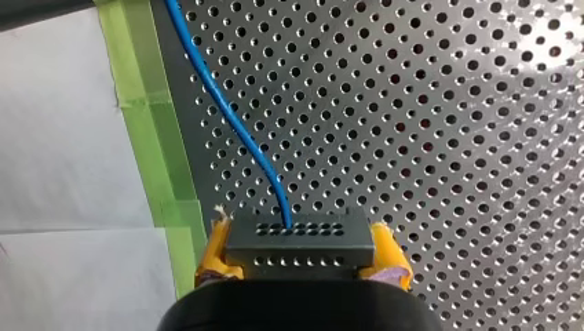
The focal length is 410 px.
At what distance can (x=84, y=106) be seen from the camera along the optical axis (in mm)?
391

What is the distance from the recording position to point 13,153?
0.42 m

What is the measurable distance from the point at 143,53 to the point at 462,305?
367 mm

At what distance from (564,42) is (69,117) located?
43.0 centimetres

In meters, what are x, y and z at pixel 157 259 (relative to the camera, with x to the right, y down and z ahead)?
(-0.139, 0.084, 0.423)

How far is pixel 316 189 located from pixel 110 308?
268 mm

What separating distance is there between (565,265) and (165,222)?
0.37 metres

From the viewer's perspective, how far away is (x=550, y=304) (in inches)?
14.57

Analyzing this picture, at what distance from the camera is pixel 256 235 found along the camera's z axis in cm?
12.5

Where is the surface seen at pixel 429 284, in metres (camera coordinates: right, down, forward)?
(0.126, 0.100, 0.386)

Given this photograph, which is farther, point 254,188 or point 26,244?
point 26,244

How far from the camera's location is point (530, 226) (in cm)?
35.7

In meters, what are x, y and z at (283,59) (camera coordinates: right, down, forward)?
(-0.009, -0.101, 0.357)

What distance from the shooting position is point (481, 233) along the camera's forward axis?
1.194 feet

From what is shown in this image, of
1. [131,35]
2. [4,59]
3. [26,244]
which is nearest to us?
[131,35]

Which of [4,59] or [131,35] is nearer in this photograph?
[131,35]

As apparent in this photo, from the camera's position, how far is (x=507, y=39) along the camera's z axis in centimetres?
32.2

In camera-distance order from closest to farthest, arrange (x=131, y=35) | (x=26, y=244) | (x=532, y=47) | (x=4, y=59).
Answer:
(x=532, y=47) → (x=131, y=35) → (x=4, y=59) → (x=26, y=244)

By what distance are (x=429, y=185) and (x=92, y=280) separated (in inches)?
14.16

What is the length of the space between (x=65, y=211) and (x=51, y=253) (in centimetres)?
5.4

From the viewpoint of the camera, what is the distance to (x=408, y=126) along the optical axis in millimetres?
350

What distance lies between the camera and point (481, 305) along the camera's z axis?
381mm

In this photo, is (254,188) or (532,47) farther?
(254,188)
